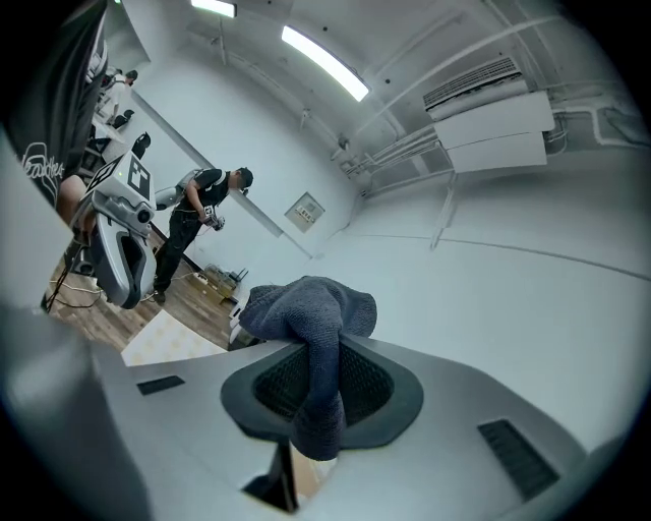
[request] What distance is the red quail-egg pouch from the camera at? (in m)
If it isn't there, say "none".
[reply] none
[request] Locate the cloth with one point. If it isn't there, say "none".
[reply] (x=309, y=327)
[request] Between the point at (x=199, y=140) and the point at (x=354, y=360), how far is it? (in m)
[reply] Around 3.31 metres
